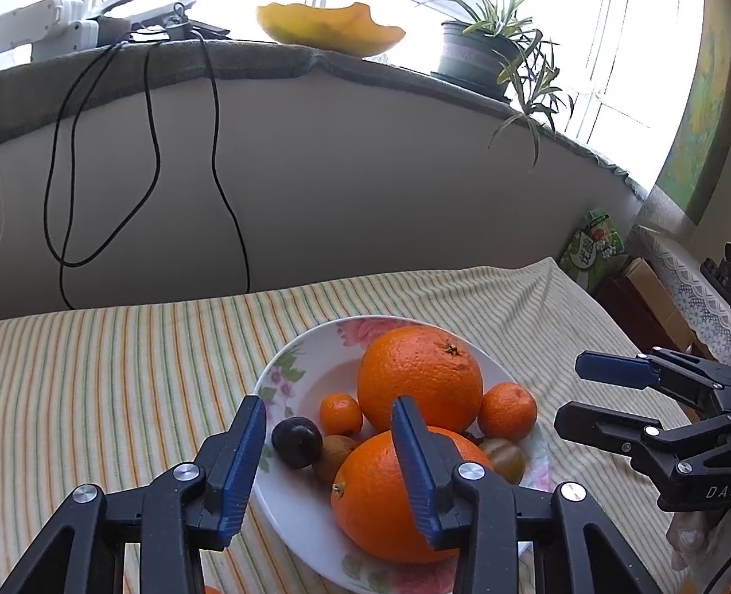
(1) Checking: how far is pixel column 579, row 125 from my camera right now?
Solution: In camera coordinates, pixel column 579, row 125 has a depth of 1595 mm.
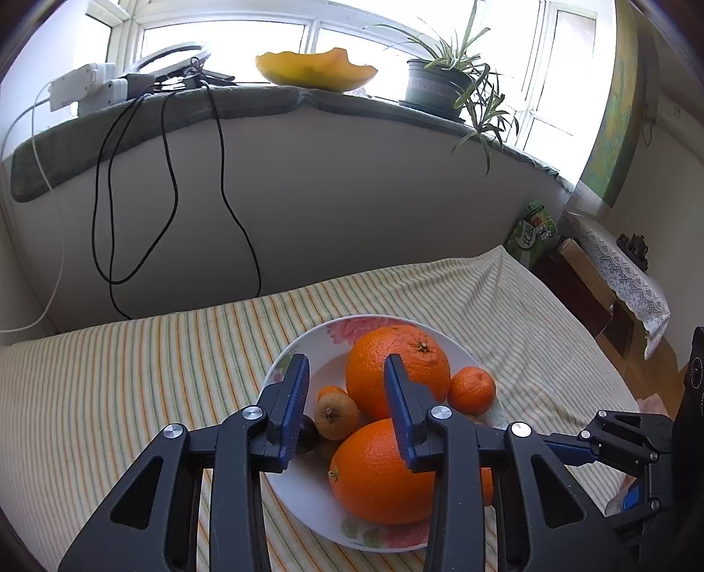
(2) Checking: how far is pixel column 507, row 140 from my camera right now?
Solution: In camera coordinates, pixel column 507, row 140 has a depth of 1529 mm.
